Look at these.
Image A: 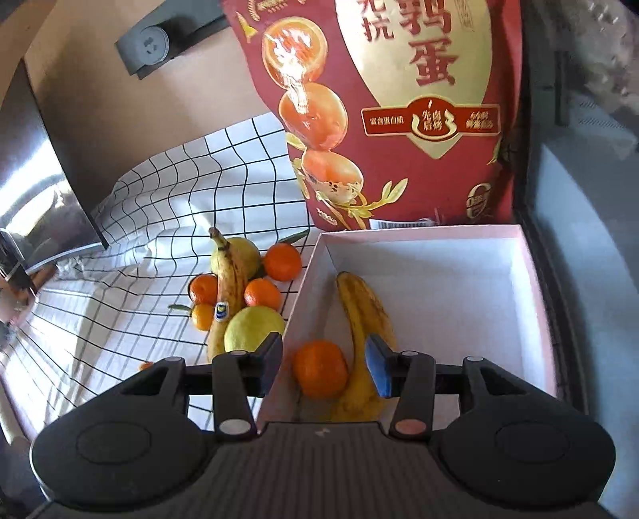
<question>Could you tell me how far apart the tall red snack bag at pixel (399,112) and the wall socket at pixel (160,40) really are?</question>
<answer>~328 mm</answer>
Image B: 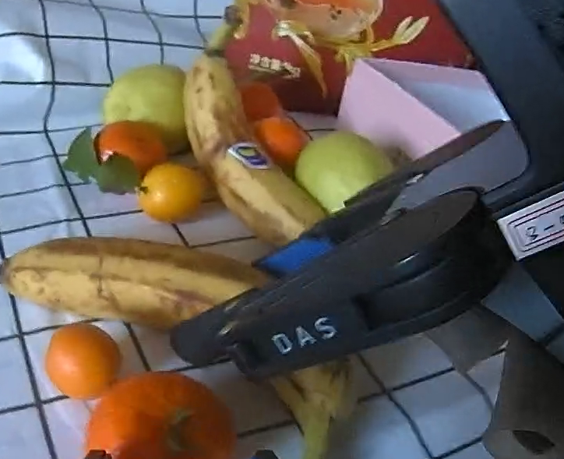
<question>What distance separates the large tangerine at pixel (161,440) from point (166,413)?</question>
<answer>9 mm or so.</answer>
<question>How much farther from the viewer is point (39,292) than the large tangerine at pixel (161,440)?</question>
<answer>It's 65 mm farther away.</answer>
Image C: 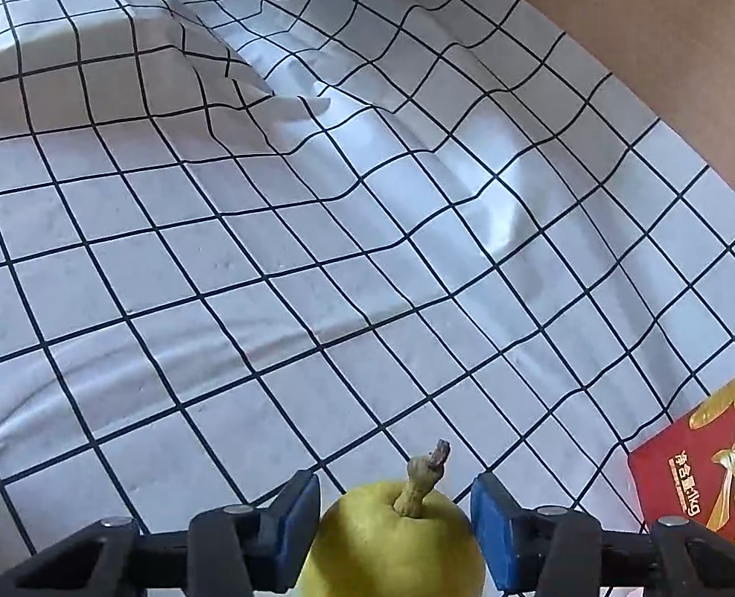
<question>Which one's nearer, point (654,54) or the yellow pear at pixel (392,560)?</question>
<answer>It looks like the yellow pear at pixel (392,560) is nearer.</answer>
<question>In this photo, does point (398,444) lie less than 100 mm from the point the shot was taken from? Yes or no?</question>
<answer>no</answer>
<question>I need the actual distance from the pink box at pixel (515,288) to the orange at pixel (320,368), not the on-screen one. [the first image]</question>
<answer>They're about 199 mm apart.</answer>
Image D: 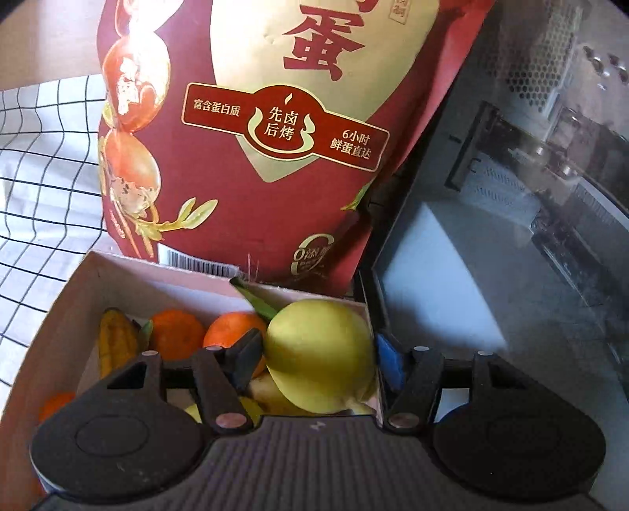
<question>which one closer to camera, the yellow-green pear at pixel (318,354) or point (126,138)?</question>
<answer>the yellow-green pear at pixel (318,354)</answer>
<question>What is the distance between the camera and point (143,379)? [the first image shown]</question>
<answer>Approximately 68 mm.</answer>
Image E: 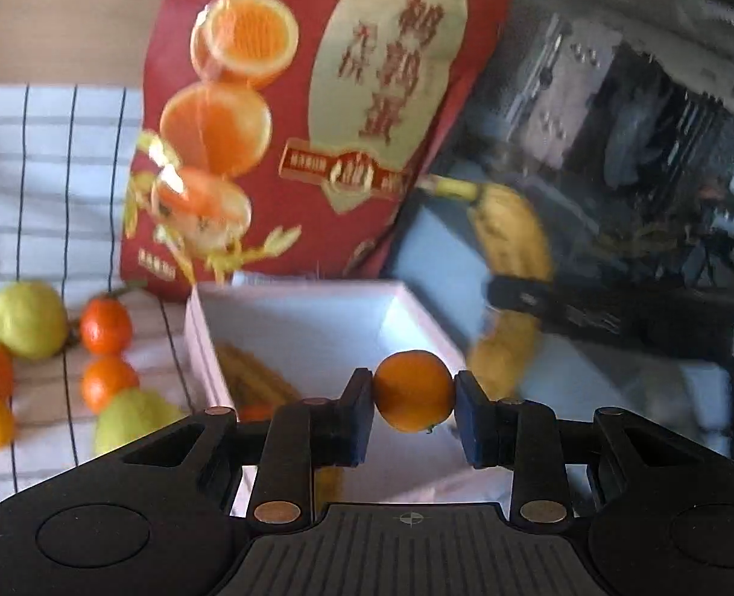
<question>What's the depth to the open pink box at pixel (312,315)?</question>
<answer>Maybe 388 mm.</answer>
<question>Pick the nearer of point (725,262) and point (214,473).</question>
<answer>I'd say point (214,473).</answer>
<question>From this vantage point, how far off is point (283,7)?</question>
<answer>The camera is 268 mm from point (283,7).</answer>
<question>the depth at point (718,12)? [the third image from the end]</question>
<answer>280 mm.</answer>
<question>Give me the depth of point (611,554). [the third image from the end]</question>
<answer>The camera is 79 mm from point (611,554).</answer>
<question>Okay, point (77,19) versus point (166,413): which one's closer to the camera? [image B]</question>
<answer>Closer: point (166,413)</answer>
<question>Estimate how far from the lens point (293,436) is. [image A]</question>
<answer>Point (293,436) sits about 53 mm away.</answer>
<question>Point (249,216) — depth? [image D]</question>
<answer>That's 176 mm.</answer>
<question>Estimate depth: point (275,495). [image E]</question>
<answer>69 mm.</answer>
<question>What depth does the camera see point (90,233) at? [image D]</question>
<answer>Close to 243 mm.</answer>
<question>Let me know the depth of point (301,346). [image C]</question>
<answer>It's 254 mm away.</answer>
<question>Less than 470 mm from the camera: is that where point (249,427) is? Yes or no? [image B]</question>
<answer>yes</answer>
